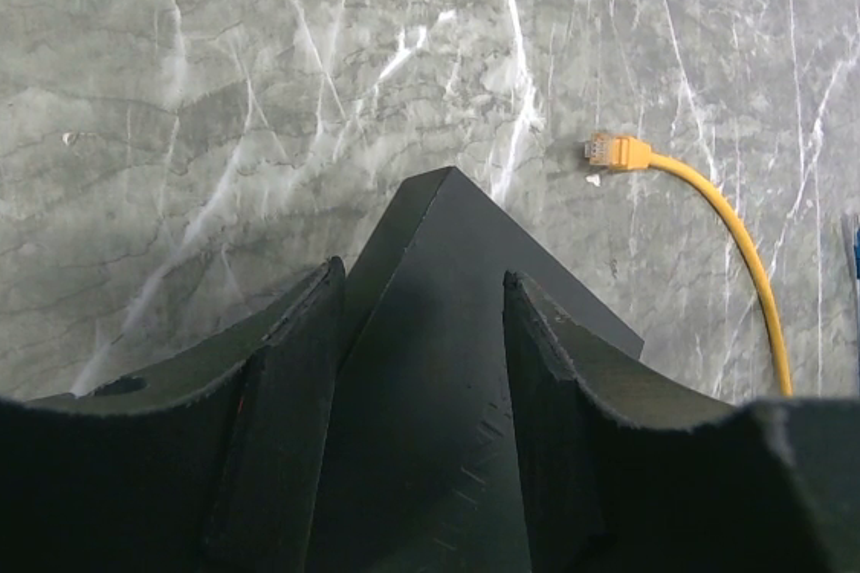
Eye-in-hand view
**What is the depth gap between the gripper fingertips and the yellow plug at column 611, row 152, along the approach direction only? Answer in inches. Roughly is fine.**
3 in

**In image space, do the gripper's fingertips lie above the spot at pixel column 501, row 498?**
Yes

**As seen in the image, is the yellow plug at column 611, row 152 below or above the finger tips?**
Above

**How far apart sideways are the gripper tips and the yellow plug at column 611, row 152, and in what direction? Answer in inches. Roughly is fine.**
Right by 3 in

